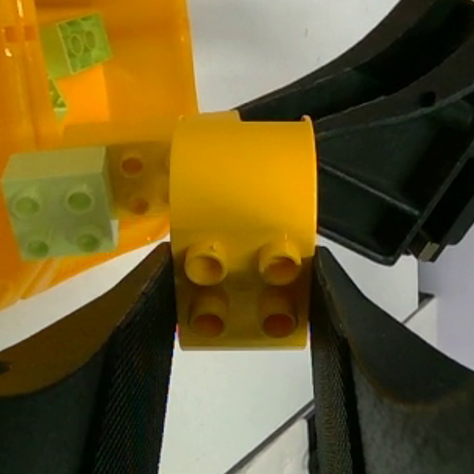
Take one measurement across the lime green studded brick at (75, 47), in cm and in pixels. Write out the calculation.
Real size ≈ 3.2 cm
Endpoints: (68, 19), (81, 71)
Size in the image = √((81 - 68)² + (71 - 19)²) = 54 px
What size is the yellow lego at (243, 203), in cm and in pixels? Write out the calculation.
Real size ≈ 5.2 cm
Endpoints: (243, 122), (243, 346)
Size in the image = 346 - 122 = 224 px
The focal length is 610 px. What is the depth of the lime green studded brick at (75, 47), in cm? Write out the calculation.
Depth = focal length × real size / size in the image = 610 × 3.2 / 54 = 36.1 cm
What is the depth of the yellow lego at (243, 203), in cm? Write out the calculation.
Depth = focal length × real size / size in the image = 610 × 5.2 / 224 = 14.2 cm
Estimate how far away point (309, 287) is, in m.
0.13
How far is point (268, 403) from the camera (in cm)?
60.7
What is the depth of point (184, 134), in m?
0.14
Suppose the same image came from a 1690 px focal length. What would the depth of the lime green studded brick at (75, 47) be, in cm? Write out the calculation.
Depth = focal length × real size / size in the image = 1690 × 3.2 / 54 = 100.1 cm
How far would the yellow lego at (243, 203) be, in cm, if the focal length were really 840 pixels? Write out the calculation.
Depth = focal length × real size / size in the image = 840 × 5.2 / 224 = 19.5 cm
